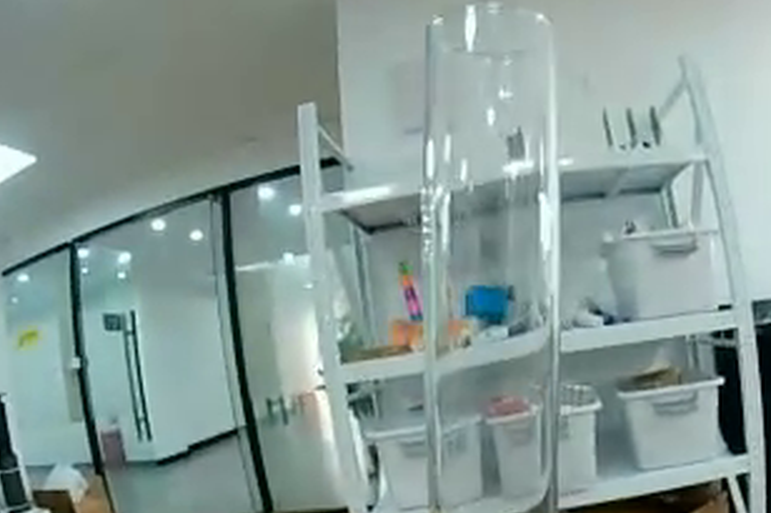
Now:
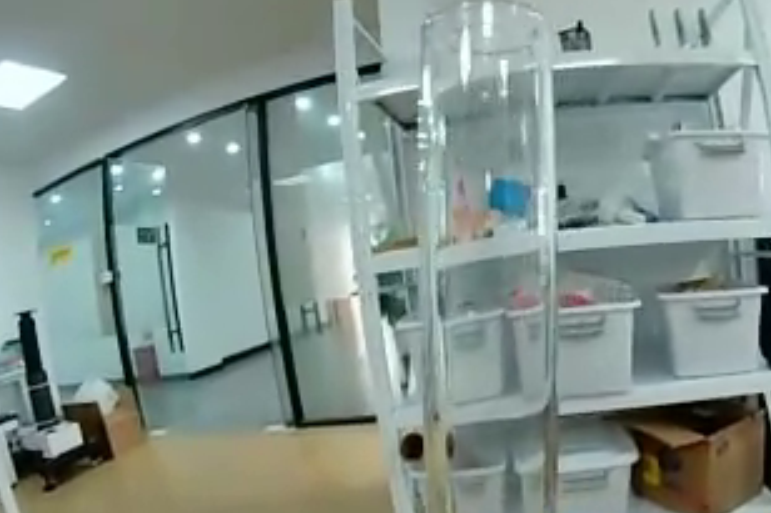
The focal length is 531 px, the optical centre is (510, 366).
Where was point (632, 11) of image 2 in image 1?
[585, 108]
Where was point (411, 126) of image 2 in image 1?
[374, 229]
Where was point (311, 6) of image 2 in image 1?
[273, 100]
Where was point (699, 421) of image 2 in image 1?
[664, 509]
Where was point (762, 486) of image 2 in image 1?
out of view
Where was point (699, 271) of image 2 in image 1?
[658, 360]
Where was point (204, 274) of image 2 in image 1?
[170, 363]
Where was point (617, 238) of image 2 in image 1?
[575, 343]
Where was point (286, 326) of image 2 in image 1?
[253, 415]
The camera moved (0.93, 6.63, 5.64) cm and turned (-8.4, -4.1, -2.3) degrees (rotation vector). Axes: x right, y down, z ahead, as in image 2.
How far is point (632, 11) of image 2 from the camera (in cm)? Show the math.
Match in image 1: (585, 108)
Lens distortion: too large to triangulate
Depth by eye ≈ 152.9 cm
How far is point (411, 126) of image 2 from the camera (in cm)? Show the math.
Match in image 1: (374, 229)
Lens distortion: too large to triangulate
Depth by eye ≈ 165.9 cm
